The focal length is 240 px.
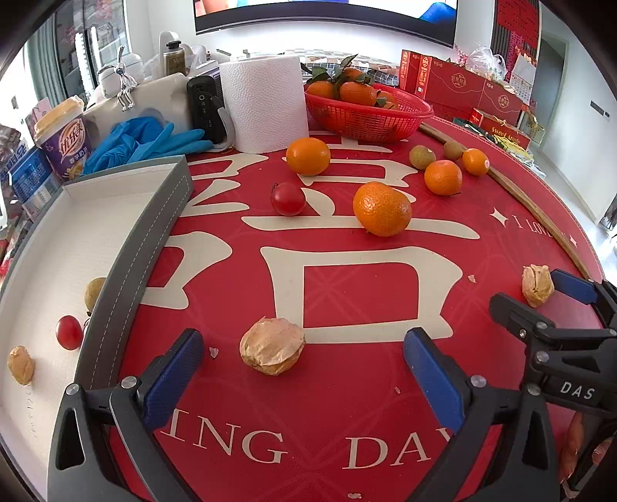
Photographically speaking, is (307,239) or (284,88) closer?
(307,239)

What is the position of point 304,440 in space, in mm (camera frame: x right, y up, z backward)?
(1, -79, -85)

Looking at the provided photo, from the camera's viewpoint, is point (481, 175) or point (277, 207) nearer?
point (277, 207)

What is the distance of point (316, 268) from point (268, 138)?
5.91 inches

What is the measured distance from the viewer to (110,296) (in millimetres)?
93

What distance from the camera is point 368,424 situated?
0.288 ft

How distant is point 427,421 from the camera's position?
0.085 meters

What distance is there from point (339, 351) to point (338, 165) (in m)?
0.165

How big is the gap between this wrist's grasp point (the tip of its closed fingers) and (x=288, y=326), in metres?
0.033

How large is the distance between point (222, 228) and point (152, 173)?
95 millimetres

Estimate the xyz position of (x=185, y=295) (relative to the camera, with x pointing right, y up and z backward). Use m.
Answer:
(-0.069, -0.019, -0.128)

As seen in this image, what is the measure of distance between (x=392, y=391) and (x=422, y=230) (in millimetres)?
114

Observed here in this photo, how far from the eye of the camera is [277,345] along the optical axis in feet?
0.300

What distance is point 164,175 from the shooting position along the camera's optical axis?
6.68 inches

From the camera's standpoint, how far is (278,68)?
155mm

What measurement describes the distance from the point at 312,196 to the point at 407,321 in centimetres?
11.4

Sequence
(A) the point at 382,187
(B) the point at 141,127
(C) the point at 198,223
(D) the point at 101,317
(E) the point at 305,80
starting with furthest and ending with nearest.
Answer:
1. (E) the point at 305,80
2. (B) the point at 141,127
3. (C) the point at 198,223
4. (A) the point at 382,187
5. (D) the point at 101,317

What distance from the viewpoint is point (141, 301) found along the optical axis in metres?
0.124

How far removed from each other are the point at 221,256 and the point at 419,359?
12.5cm

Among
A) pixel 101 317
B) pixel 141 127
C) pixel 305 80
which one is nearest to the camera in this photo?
pixel 101 317

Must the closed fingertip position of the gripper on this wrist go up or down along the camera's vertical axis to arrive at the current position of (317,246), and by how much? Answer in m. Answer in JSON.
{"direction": "up", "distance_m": 0.046}

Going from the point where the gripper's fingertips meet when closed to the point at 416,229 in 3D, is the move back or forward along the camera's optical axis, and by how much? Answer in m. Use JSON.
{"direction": "forward", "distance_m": 0.027}

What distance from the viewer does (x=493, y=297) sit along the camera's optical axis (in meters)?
0.112

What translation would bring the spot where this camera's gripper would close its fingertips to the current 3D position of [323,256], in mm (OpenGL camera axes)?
(13, 39, -13)

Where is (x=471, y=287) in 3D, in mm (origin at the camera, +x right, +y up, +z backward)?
(112, -16, -129)

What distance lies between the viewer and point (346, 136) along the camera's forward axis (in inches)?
9.45
